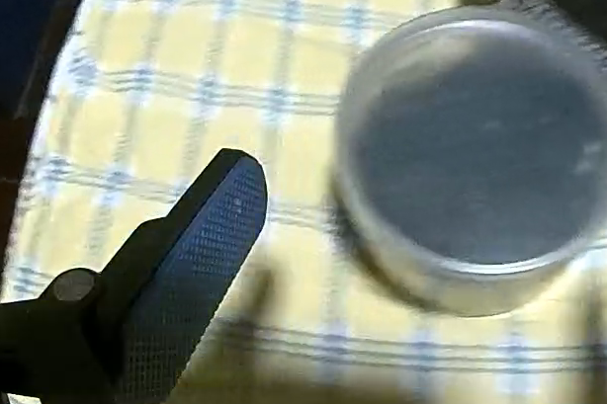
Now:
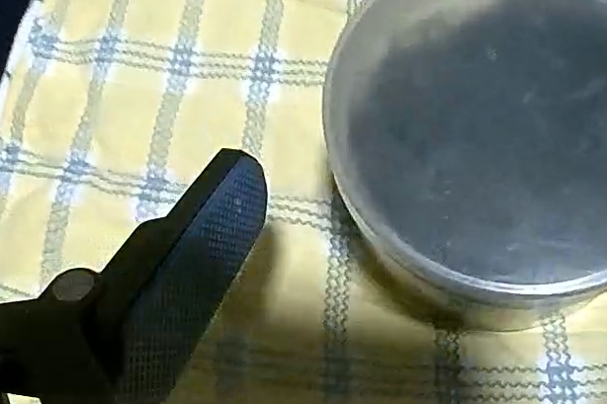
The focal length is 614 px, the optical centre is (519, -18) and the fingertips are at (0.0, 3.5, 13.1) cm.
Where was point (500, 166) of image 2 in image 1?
[473, 178]
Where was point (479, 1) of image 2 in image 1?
[455, 52]
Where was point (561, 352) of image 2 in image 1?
[519, 334]
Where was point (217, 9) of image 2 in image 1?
[236, 48]
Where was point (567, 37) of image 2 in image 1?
[525, 80]
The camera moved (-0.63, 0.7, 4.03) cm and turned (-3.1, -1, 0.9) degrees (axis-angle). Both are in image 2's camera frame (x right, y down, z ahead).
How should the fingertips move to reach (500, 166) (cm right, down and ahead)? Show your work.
Match in image 1: (473, 178)
Lens distortion: too large to triangulate
Estimated depth ~ 11.8 cm
Right of the camera ~ -0.4 cm
Down from the camera ~ 3.7 cm
Offset = (right, down, depth) - fingertips = (-0.4, 3.7, 11.8) - (0.0, 3.5, 13.1) = (-0.4, 0.2, -1.3) cm
If I closed now, would that point be between the fingertips? yes
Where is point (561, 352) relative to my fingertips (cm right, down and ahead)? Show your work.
Match in image 1: (519, 334)
Lens distortion: large, but it mostly cancels out here
Without the rotation = (519, 334) rotated by (3.1, 1, -0.9) degrees = (535, 291)
Disparity in y = 291 - 352 = -61 px
Pixels from centre = 291 - (-18) = 309 px
Depth = (focal length * move down - pixels from centre * move ahead) / disparity = (614 * 0.7 - 309 * 4.03) / (-61) = (429.8 - 1245.27) / (-61) = -815.47 / (-61) = 13.4 cm
Right of the camera ~ 1.1 cm
Down from the camera ~ 9.3 cm
Offset = (right, down, depth) - fingertips = (1.1, 9.3, 13.4) - (0.0, 3.5, 13.1) = (1.1, 5.8, 0.3) cm
If I closed now, would that point be between the fingertips? no
